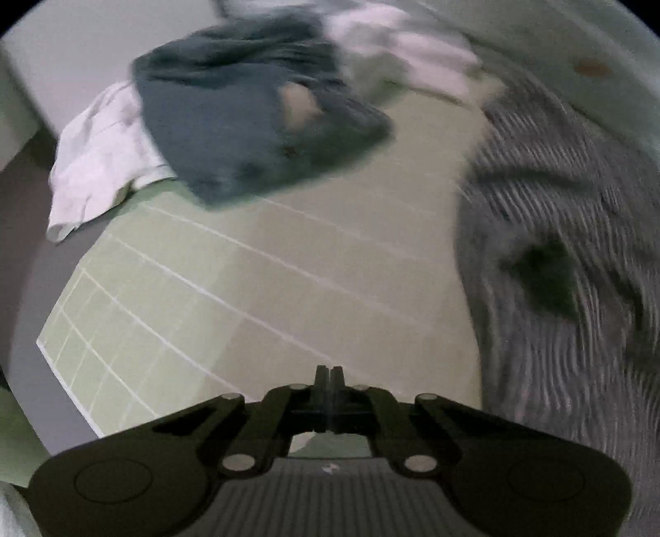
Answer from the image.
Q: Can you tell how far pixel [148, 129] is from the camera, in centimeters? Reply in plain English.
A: About 22.5cm from the camera.
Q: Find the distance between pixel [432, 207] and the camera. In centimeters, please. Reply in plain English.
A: 24.1cm.
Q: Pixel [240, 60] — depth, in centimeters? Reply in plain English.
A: I'd estimate 22.8cm.
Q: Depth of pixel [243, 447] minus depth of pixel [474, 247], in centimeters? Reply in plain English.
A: Close to -15.4cm.
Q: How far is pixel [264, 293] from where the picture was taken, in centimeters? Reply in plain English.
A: 21.5cm or so.
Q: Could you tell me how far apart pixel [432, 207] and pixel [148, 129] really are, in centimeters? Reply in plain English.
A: About 27.2cm apart.
